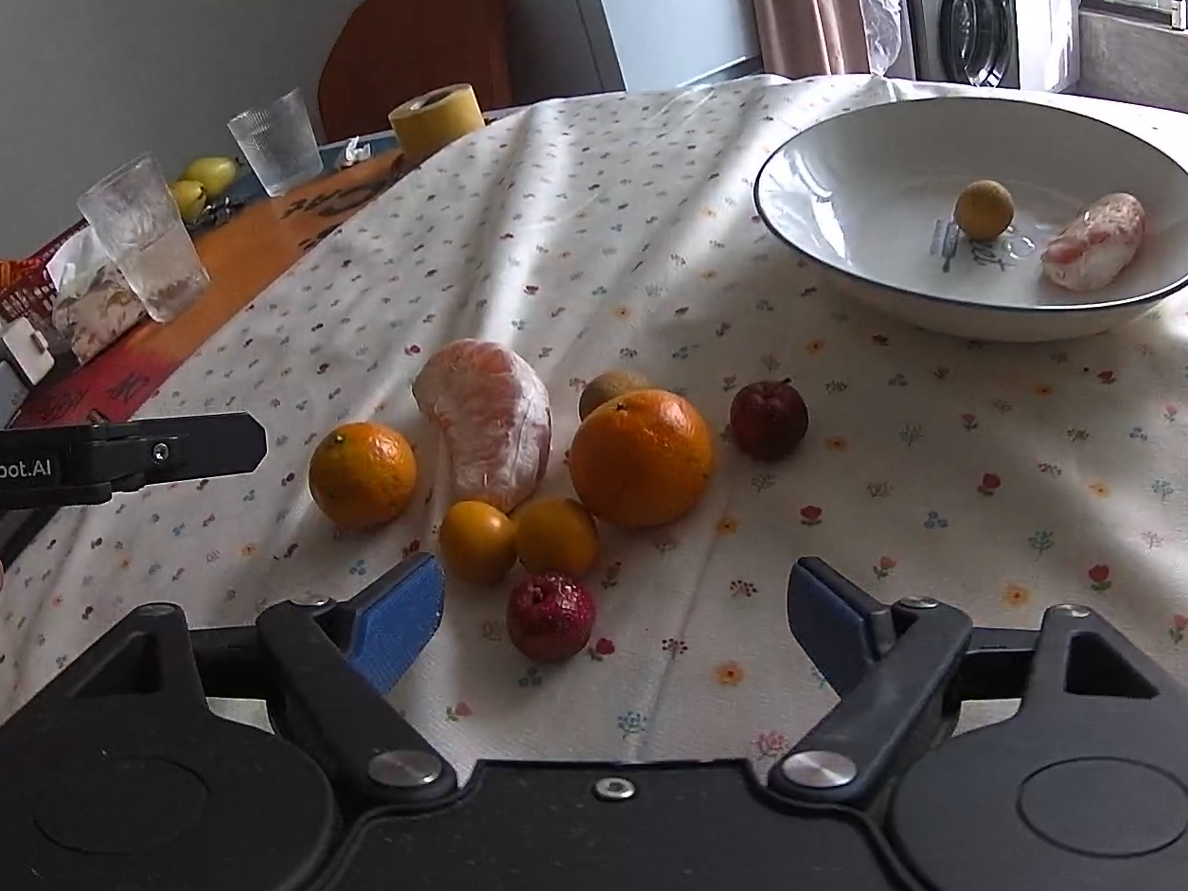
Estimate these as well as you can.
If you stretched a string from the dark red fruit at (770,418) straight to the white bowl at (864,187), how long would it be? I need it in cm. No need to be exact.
Straight-line distance, the dark red fruit at (770,418) to the white bowl at (864,187): 17 centimeters.
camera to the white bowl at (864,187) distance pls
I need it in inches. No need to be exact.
The white bowl at (864,187) has a depth from the camera of 13 inches.
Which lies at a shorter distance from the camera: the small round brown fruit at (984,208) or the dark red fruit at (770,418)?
Of the small round brown fruit at (984,208) and the dark red fruit at (770,418), the shallower in depth is the dark red fruit.
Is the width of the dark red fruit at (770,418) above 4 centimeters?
no
